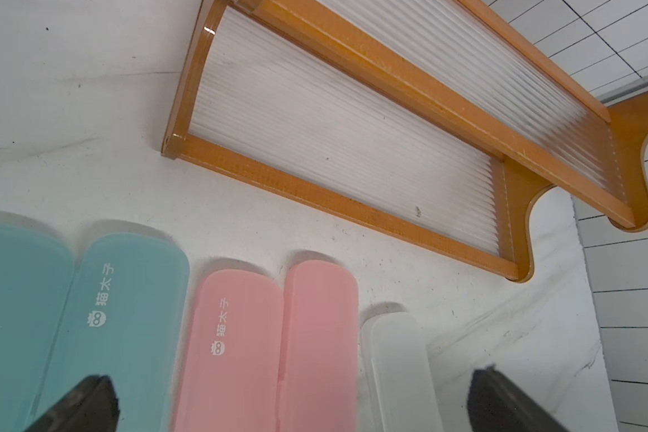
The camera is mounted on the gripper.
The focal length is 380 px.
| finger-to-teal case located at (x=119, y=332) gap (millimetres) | 191 |
